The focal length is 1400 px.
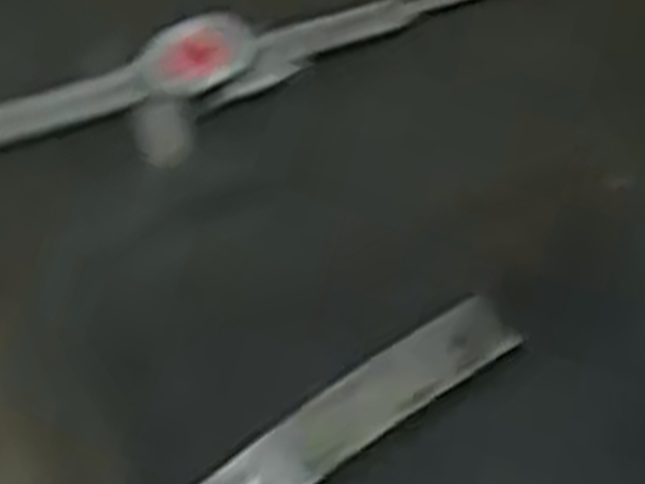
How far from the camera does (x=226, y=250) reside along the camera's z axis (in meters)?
0.549

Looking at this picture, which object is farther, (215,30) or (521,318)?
(215,30)

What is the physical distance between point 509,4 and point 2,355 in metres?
0.271

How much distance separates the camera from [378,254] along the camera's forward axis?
0.559 m

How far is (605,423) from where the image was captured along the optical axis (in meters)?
0.543

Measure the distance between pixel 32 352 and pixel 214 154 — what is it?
10.7 cm

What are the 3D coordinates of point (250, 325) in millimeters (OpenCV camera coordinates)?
(-28, 33, 544)

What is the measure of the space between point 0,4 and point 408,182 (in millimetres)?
197

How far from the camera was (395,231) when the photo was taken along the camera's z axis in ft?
1.854

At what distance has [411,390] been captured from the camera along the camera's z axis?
50.0cm

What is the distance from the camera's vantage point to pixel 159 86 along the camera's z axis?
0.580 m

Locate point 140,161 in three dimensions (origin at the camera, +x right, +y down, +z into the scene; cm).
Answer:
(-7.3, -3.2, 56.4)

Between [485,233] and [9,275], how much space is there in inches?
7.50

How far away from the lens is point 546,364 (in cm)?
53.5

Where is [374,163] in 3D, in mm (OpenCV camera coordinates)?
(21, -32, 574)

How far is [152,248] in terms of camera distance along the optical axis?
54.7 cm

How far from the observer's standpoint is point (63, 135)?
0.568 meters

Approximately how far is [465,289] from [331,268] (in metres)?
0.054

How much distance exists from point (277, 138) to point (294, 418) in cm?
13.0
